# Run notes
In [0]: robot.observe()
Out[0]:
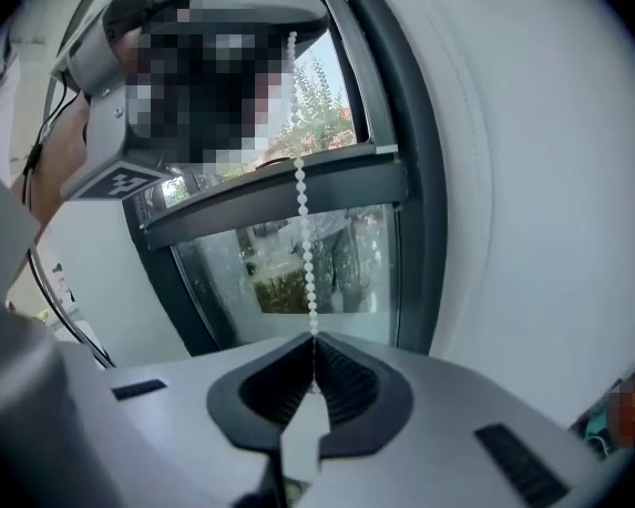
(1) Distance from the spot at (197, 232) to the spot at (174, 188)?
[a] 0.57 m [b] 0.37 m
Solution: b
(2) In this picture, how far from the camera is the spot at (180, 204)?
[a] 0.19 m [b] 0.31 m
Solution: b
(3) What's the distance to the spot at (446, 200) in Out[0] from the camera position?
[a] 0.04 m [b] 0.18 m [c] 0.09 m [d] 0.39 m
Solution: b
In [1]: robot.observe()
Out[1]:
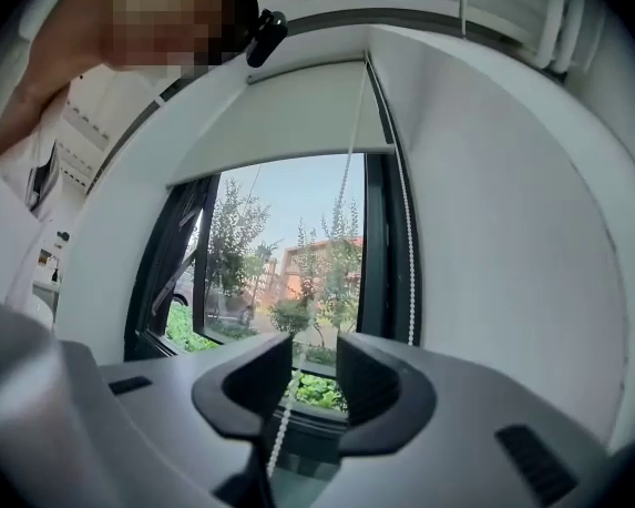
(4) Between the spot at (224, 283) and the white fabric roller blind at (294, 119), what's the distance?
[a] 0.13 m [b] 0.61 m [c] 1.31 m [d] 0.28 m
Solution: b
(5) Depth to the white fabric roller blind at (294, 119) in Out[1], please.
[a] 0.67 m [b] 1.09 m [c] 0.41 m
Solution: c
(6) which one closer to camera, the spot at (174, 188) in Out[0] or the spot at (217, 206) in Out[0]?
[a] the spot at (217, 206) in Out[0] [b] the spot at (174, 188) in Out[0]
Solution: a
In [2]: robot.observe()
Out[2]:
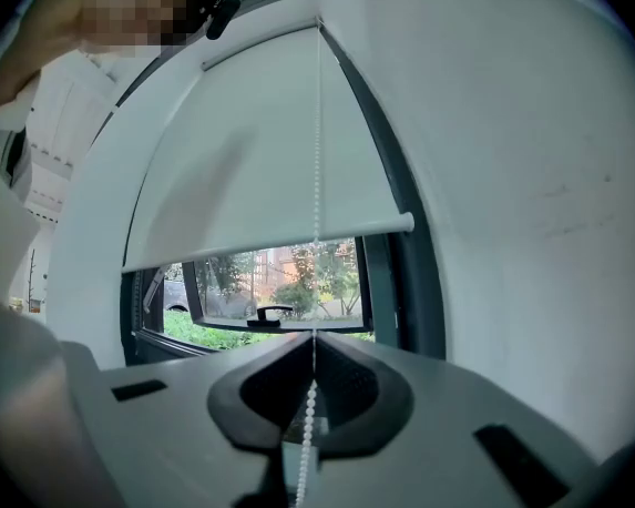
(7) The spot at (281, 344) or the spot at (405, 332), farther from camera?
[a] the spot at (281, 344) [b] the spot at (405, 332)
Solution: b
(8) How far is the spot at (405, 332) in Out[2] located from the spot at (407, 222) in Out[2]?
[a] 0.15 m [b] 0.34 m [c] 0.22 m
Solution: a
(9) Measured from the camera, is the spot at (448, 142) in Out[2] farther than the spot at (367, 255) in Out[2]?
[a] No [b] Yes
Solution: a
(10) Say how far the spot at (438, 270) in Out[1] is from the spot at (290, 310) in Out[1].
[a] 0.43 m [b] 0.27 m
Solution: a
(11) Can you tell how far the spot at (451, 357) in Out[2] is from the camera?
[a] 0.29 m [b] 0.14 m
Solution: b
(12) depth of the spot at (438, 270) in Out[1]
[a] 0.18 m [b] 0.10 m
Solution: a
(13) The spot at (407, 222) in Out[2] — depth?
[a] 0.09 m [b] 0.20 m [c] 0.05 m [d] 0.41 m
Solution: b
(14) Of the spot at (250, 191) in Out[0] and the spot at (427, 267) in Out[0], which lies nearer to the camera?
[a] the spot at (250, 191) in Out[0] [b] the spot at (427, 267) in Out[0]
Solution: b
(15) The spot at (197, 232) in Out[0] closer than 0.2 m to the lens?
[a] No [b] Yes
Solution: a
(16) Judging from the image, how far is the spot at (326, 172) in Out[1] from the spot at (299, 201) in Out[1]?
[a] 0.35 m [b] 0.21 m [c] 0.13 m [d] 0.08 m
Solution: c
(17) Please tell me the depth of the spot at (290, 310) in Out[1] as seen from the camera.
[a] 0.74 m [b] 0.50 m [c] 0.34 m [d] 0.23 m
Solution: b
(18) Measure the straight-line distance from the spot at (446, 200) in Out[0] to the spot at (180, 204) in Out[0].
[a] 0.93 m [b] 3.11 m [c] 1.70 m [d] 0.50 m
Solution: d
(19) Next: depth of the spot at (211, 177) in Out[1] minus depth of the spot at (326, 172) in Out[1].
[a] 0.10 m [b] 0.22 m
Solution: a
